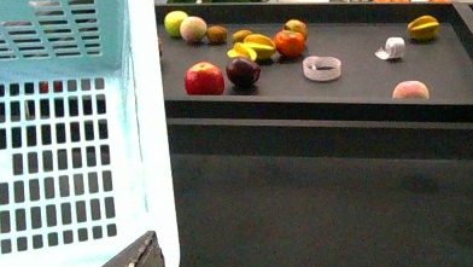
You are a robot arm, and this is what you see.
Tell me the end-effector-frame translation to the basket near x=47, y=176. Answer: Shift 25.5 centimetres left, 18.9 centimetres down and 29.2 centimetres forward.
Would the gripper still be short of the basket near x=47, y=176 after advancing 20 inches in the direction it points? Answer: no
